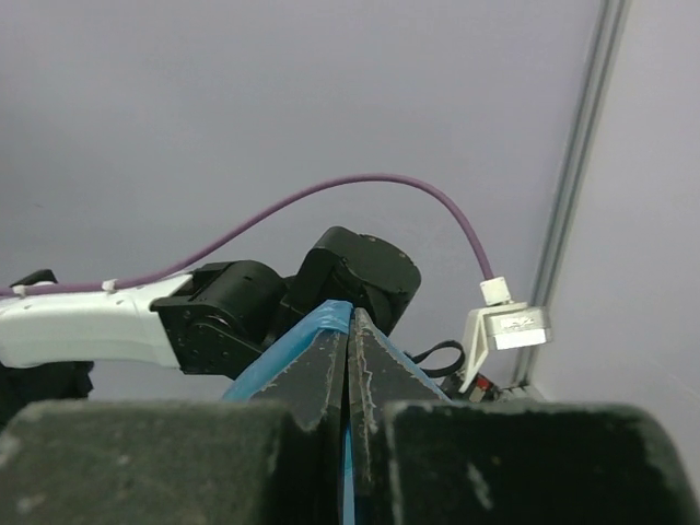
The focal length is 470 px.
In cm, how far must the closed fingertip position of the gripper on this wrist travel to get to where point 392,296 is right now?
13.1

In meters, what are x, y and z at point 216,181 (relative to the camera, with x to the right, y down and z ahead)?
(-0.200, -0.122, 0.708)

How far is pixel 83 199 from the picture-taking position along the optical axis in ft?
2.22

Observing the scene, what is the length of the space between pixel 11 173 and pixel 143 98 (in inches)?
8.17

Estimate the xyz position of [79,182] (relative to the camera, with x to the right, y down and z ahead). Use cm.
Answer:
(-38.1, -11.3, 66.5)

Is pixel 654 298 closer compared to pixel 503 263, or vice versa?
pixel 654 298

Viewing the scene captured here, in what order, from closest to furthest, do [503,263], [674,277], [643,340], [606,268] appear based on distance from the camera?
[674,277] → [643,340] → [606,268] → [503,263]

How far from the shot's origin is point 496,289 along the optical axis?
1.074 ft

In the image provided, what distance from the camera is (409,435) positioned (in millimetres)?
33

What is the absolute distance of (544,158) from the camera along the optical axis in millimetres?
819

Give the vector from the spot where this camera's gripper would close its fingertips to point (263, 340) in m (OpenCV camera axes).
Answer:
(-0.057, 0.035, 0.167)

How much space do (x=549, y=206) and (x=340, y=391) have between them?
0.87 m

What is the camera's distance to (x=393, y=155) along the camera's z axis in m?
0.75

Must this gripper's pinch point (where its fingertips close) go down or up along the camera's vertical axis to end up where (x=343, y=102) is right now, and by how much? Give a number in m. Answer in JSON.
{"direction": "up", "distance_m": 0.254}

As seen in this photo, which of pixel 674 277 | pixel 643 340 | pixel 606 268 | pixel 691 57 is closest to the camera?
pixel 691 57

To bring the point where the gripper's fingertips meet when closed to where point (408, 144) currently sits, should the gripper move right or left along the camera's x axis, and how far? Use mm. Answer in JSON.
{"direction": "right", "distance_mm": 94}

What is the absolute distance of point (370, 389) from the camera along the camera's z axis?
8.2cm

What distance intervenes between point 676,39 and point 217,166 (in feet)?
2.19

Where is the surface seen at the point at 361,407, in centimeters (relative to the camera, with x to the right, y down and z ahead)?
(0.2, 2.3, 7.6)

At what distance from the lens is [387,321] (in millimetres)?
281

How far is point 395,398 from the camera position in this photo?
78 mm

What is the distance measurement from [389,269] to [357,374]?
0.20m

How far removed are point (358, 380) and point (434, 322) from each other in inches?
33.97

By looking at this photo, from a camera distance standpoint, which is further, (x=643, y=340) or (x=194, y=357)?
(x=643, y=340)

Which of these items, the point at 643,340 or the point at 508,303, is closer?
the point at 508,303

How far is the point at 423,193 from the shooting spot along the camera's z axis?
0.80 m

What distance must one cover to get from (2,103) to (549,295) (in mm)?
947
